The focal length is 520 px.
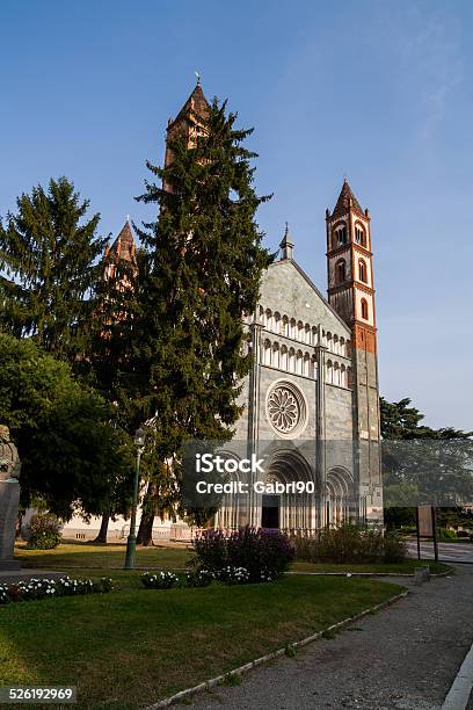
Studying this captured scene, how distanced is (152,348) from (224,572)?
13.3 m

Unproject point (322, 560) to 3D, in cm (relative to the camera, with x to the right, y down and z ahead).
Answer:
(335, 799, 2006)

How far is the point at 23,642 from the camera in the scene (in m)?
6.02

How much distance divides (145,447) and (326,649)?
1609 centimetres

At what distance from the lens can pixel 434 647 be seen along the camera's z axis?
7480 millimetres

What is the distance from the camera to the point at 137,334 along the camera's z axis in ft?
80.1

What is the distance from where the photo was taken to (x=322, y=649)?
7281 millimetres

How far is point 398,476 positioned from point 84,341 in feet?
145

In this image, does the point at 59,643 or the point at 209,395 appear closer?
the point at 59,643

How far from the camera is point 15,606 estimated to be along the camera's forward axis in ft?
26.5

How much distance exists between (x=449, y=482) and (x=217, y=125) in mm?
44026

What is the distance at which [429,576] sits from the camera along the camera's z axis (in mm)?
16281

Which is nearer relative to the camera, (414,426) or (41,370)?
(41,370)

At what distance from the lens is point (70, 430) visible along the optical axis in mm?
16672

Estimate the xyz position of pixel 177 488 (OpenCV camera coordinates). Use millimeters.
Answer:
(-2637, 6031, 23281)

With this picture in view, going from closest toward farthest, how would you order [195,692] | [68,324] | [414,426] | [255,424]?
[195,692]
[68,324]
[255,424]
[414,426]

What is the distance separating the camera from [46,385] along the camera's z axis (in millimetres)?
17062

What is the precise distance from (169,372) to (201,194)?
11.0 m

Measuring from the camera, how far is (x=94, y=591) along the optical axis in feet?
33.1

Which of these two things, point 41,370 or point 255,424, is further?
point 255,424

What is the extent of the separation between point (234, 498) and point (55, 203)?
815 inches

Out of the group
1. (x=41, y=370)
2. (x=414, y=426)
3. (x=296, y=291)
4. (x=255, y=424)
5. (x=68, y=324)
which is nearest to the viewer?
(x=41, y=370)

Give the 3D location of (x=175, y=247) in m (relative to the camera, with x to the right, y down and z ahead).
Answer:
(-3.17, -5.59, 26.94)
